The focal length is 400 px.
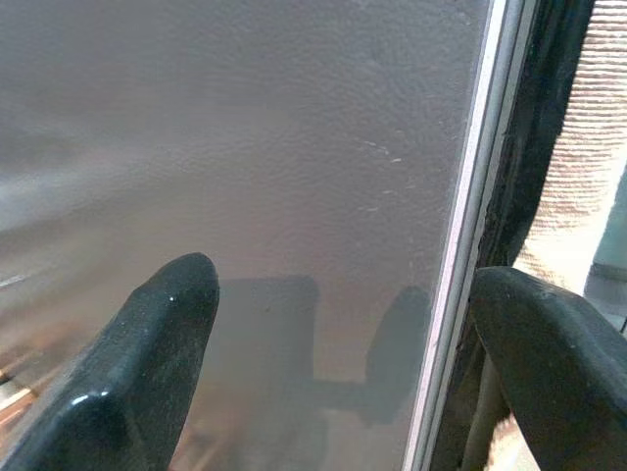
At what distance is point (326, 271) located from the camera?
0.172 meters

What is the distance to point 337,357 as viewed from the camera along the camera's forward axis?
7.54 inches

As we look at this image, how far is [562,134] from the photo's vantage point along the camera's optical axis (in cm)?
11.1

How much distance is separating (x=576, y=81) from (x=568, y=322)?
0.234 ft

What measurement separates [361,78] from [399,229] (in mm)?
55

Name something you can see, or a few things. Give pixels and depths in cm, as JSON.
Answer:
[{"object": "steel panel", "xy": [295, 147], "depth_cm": 15.4}]

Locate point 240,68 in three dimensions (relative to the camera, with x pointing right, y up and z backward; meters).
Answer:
(-0.028, 0.064, -0.150)

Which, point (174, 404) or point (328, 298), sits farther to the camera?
point (328, 298)

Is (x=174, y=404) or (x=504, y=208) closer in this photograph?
(x=174, y=404)

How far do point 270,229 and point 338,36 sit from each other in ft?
0.270

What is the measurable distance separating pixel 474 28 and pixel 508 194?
1.95 inches

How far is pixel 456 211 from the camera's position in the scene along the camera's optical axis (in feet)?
0.434

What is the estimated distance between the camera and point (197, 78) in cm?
16.0

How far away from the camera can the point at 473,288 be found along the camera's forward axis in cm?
10.4

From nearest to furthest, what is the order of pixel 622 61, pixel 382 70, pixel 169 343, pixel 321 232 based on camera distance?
pixel 169 343 < pixel 622 61 < pixel 382 70 < pixel 321 232

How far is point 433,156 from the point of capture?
0.132 meters

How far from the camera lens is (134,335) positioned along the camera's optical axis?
0.209 feet

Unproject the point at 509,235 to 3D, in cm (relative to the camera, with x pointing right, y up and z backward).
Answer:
(6.3, 0.0, -12.7)
